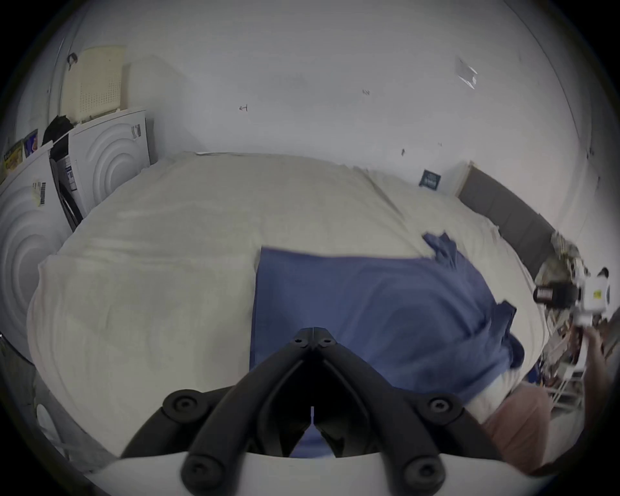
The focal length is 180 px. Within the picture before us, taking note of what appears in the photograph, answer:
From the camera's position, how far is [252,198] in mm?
488

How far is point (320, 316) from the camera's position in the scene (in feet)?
0.84

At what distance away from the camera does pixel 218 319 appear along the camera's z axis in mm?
232

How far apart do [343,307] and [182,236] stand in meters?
0.35

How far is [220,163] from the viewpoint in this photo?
0.68 metres

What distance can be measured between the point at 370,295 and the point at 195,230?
38.2cm

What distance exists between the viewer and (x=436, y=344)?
23.9cm

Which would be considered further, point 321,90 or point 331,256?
point 321,90

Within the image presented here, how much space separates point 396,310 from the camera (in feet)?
0.95

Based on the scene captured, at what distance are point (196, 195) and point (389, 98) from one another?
109.6 centimetres

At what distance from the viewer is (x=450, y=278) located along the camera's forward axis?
360mm

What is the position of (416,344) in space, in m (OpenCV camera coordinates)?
(0.173, 0.155, 0.241)

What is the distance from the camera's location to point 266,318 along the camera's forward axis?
9.69 inches

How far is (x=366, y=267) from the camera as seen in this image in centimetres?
35.5

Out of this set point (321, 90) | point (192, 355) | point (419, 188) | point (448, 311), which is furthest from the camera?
point (419, 188)

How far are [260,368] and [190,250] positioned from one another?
32.7 centimetres

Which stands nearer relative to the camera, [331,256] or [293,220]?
[331,256]

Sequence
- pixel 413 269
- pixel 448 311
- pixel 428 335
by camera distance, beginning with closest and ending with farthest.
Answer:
1. pixel 428 335
2. pixel 448 311
3. pixel 413 269

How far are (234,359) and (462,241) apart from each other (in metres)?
0.79

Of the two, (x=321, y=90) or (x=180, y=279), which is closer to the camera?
(x=180, y=279)

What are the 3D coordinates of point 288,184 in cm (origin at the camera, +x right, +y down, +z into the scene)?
(-7.3, -21.7, 60.0)

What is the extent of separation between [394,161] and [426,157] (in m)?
0.25

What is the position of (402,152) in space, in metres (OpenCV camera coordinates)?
(0.588, -0.613, 0.982)
